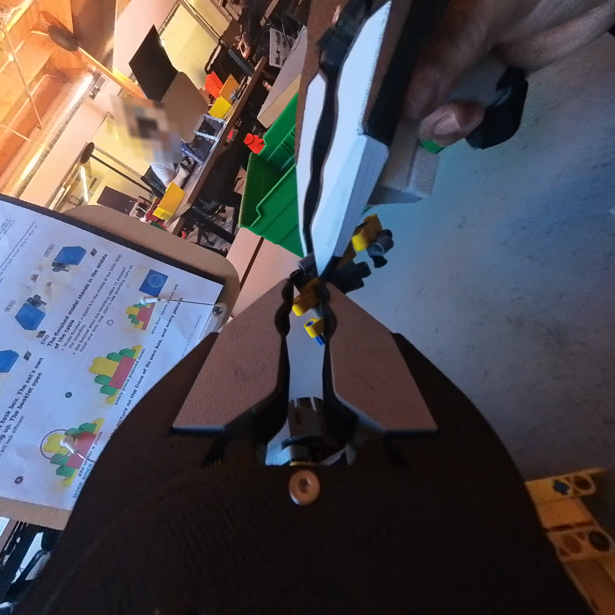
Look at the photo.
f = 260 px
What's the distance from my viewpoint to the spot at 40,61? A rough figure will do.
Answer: 434 centimeters
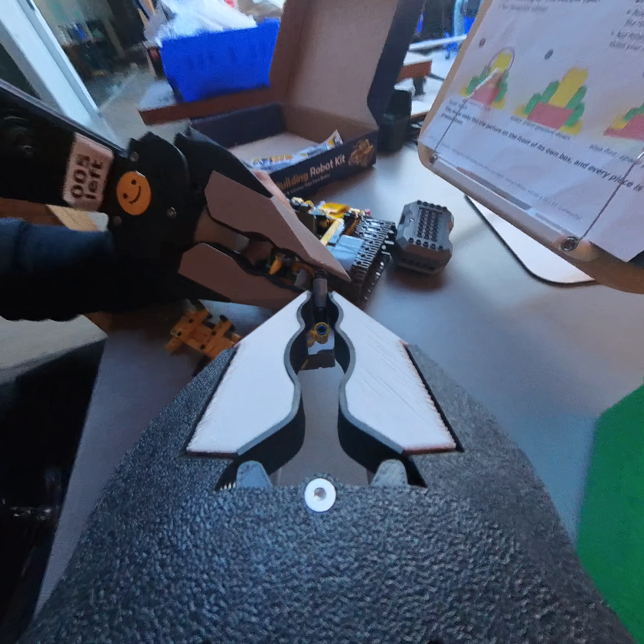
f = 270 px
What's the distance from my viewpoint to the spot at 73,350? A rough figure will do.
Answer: 41 centimeters
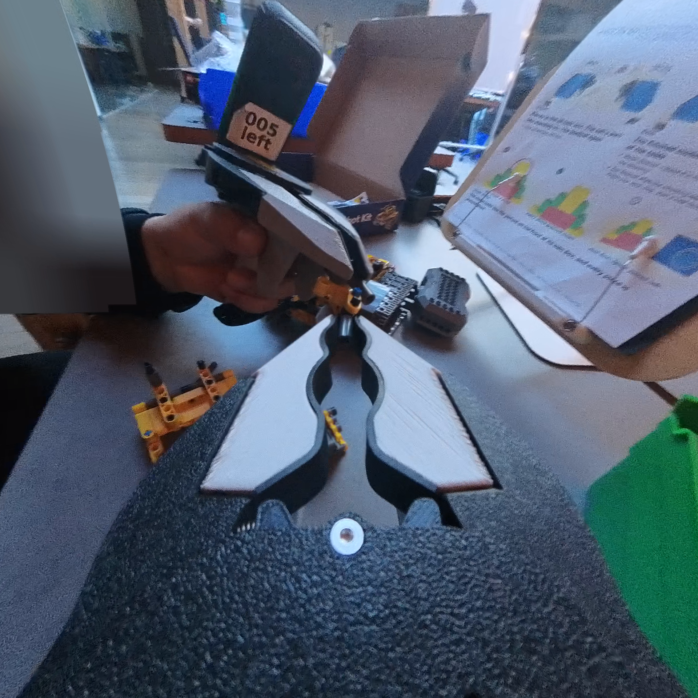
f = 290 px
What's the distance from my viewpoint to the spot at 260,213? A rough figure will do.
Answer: 16 centimeters
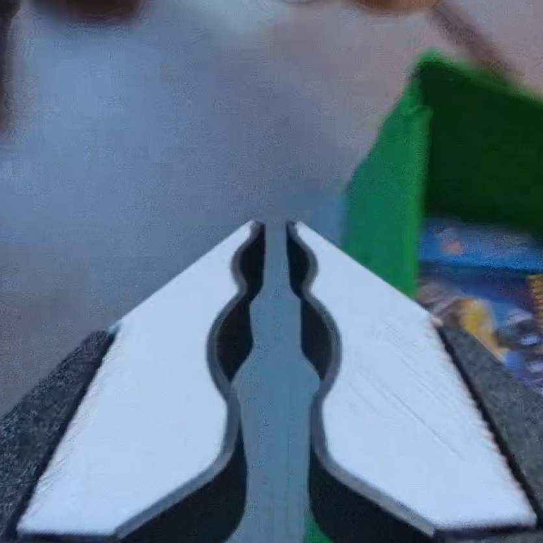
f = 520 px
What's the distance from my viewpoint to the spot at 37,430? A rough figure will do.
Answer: 8 centimeters
